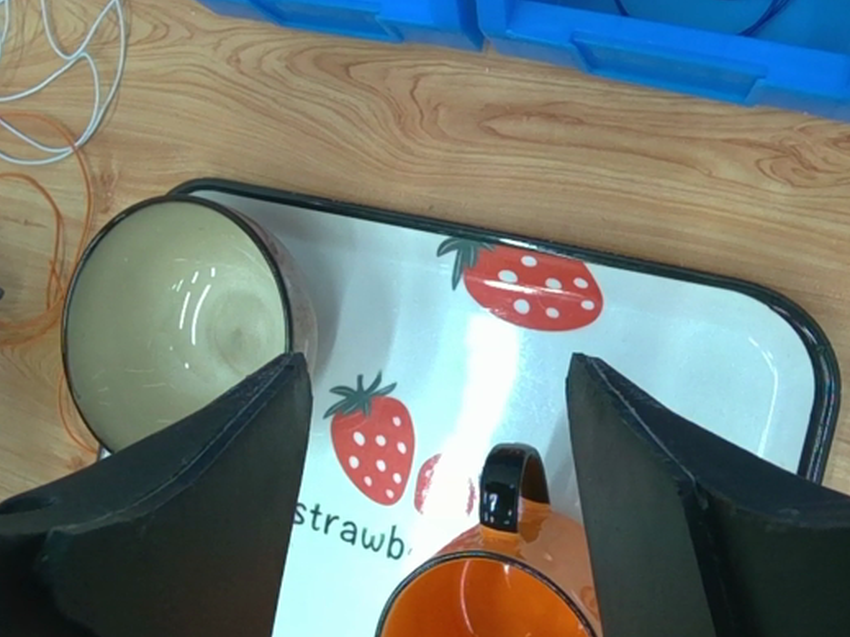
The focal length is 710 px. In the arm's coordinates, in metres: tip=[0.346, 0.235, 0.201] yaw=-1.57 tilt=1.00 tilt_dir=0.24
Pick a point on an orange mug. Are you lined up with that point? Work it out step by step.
Orange mug: at (488, 621)
Going straight down, the gripper lands at: (579, 354)
Error right in the image ≈ -0.040 m
Error up in the image ≈ -0.120 m
Image right, in the arm's axes = (cos(yaw), sin(yaw)) = (cos(-1.57), sin(-1.57)) = (0.001, -1.000)
Image up, in the arm's axes = (-sin(yaw), cos(yaw)) = (1.000, 0.001)
Move = error right × image right + error up × image up = -0.040 × (0.001, -1.000) + (-0.120) × (1.000, 0.001) = (-0.120, 0.040) m
Target = tip + move = (0.346, 0.235) + (-0.120, 0.040) = (0.226, 0.275) m
Distance to move = √((-0.120)² + 0.040²) = 0.126 m
Lined up (within 0.02 m)? 0.126 ≥ 0.02, so no
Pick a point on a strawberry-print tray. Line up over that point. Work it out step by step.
Strawberry-print tray: at (459, 308)
Going straight down, the gripper lands at: (579, 354)
Error right in the image ≈ -0.056 m
Error up in the image ≈ 0.022 m
Image right, in the arm's axes = (cos(yaw), sin(yaw)) = (cos(-1.57), sin(-1.57)) = (0.001, -1.000)
Image up, in the arm's axes = (-sin(yaw), cos(yaw)) = (1.000, 0.001)
Move = error right × image right + error up × image up = -0.056 × (0.001, -1.000) + 0.022 × (1.000, 0.001) = (0.022, 0.056) m
Target = tip + move = (0.346, 0.235) + (0.022, 0.056) = (0.368, 0.291) m
Distance to move = √(0.022² + 0.056²) = 0.060 m
Lined up to begin with (within 0.02 m)? 0.060 ≥ 0.02, so no
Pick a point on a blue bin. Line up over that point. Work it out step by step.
Blue bin: at (818, 64)
Going straight down, the gripper lands at: (579, 354)
Error right in the image ≈ 0.095 m
Error up in the image ≈ 0.102 m
Image right, in the arm's axes = (cos(yaw), sin(yaw)) = (cos(-1.57), sin(-1.57)) = (0.001, -1.000)
Image up, in the arm's axes = (-sin(yaw), cos(yaw)) = (1.000, 0.001)
Move = error right × image right + error up × image up = 0.095 × (0.001, -1.000) + 0.102 × (1.000, 0.001) = (0.102, -0.095) m
Target = tip + move = (0.346, 0.235) + (0.102, -0.095) = (0.448, 0.140) m
Distance to move = √(0.102² + (-0.095)²) = 0.139 m
Lined up to begin with (within 0.02 m)? 0.139 ≥ 0.02, so no
